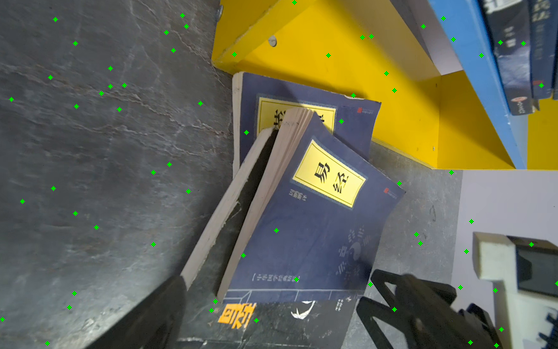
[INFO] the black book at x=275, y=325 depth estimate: 18.7 centimetres
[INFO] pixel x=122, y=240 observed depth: 13.3 centimetres
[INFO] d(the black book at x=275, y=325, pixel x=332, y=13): 29.6 centimetres
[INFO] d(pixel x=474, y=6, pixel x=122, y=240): 21.1 centimetres
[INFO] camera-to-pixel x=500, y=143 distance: 37.8 centimetres
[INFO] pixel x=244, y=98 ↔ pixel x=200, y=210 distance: 8.2 centimetres
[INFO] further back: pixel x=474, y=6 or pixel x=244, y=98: pixel x=244, y=98
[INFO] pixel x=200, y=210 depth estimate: 16.1 centimetres
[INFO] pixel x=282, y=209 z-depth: 15.5 centimetres
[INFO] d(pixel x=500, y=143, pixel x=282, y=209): 47.0 centimetres
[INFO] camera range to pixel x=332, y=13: 22.9 centimetres
